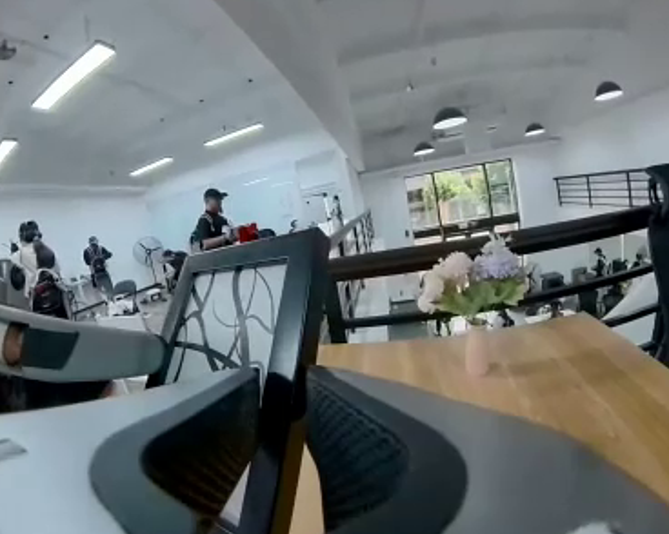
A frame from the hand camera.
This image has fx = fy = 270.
Work out whether pixel x=131, y=164 or pixel x=222, y=262 is the more distant one. Answer in a sentence.
Depth comparison of pixel x=131, y=164 and pixel x=222, y=262: the farther is pixel x=131, y=164.
What's the range from the camera to pixel x=66, y=255? Report lengths in centimetres. Round it. Answer in a sentence.
In camera coordinates, pixel x=66, y=255 has a depth of 398 cm.
Now find how far pixel x=120, y=187 is from pixel x=131, y=164. Report lengths in centimetres. Round it. Answer in a sentence.
The Euclidean distance from pixel x=131, y=164 to pixel x=120, y=187 measures 67 cm.
